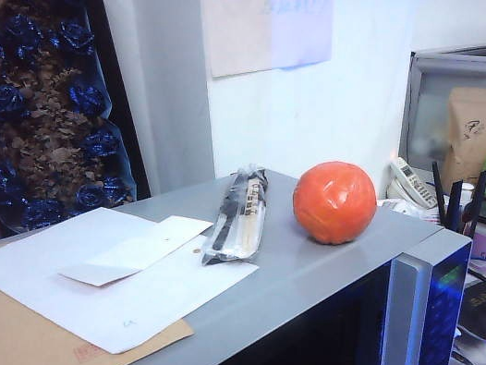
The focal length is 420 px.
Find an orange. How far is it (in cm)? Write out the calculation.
Pixel: (335, 201)
Edge pixels: (293, 202), (376, 202)
Apparent span = 376 - 293 = 83 px
Real span ≈ 7.3 cm
Distance from the camera = focal length × real span / apparent span = 420 × 7.3 / 83 = 36.9 cm
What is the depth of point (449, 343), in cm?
45.3
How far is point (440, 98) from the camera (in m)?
1.164
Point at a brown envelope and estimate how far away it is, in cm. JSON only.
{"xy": [32, 360], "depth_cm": 25.5}
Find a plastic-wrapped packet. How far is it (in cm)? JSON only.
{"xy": [236, 212], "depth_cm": 42.9}
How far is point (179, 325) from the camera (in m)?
0.283
